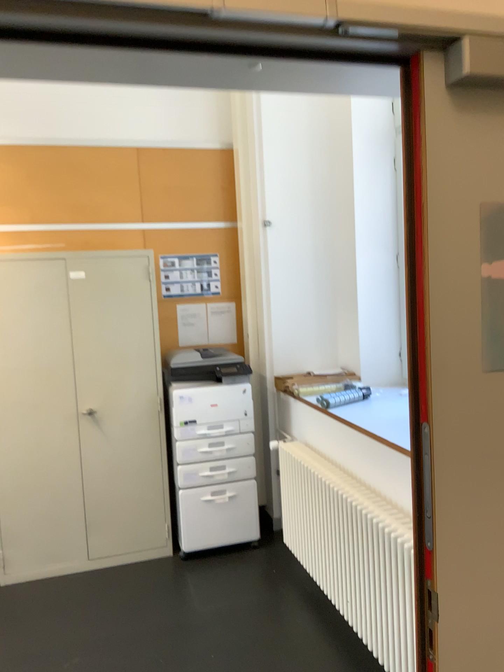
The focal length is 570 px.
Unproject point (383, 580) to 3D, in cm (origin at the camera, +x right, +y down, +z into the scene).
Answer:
(51, 96, 216)

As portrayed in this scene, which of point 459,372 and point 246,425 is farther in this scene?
point 246,425

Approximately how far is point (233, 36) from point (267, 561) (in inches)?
121

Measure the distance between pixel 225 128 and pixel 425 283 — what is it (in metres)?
3.31

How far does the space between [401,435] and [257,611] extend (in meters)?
1.17

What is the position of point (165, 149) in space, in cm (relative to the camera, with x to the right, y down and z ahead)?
(-59, -123, 388)

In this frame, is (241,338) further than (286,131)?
Yes

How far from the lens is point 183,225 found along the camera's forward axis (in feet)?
12.9

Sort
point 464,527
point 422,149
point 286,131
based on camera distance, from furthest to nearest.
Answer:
point 286,131 → point 464,527 → point 422,149

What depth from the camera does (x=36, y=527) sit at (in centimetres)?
329

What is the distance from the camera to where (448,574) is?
101cm

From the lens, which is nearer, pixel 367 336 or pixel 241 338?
pixel 367 336

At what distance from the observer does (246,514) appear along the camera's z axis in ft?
11.5

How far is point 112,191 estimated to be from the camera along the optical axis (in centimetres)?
379

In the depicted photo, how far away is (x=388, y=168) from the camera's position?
3541 millimetres

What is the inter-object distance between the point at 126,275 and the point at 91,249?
518mm

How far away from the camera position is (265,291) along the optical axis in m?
3.77

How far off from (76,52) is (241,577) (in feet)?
9.64

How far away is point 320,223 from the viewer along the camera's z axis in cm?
377

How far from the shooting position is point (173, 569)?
330 centimetres

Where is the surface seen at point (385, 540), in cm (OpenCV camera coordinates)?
(51, 80, 212)

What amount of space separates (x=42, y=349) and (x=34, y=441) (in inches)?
21.0

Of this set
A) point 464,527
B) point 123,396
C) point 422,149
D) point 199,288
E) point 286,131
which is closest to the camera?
point 422,149
